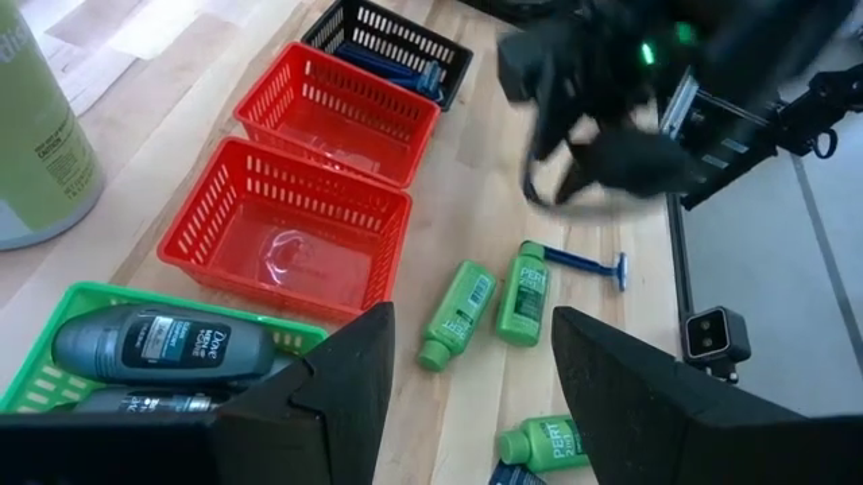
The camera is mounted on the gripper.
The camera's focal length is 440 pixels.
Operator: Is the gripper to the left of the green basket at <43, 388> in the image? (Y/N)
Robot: N
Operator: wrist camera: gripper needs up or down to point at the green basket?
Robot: down
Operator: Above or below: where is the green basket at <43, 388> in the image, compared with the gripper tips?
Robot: below
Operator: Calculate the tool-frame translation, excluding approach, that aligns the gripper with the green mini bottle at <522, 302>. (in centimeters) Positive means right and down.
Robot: (6.4, 11.9)
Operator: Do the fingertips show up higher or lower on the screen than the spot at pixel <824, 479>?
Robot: higher
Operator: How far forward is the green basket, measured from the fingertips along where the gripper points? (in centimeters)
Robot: 9.8
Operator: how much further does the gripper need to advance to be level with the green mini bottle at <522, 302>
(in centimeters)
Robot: 24.2
